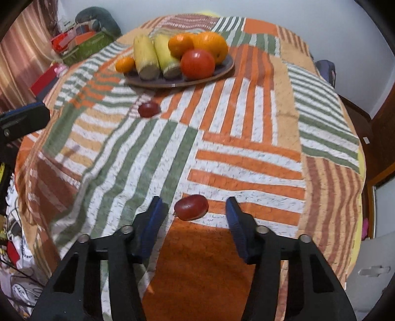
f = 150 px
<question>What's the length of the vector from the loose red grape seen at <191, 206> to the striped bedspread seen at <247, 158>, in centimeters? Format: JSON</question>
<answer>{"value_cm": 7.3}</answer>
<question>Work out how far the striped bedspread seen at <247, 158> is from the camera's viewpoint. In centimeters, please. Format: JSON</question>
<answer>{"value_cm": 14.5}</answer>
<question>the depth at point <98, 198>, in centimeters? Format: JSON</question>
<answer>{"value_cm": 11.9}</answer>
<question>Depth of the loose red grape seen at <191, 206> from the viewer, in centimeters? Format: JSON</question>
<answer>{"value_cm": 11.6}</answer>
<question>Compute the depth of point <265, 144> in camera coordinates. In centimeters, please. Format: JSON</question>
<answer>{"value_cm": 15.0}</answer>
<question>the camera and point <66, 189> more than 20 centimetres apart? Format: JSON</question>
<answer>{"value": false}</answer>
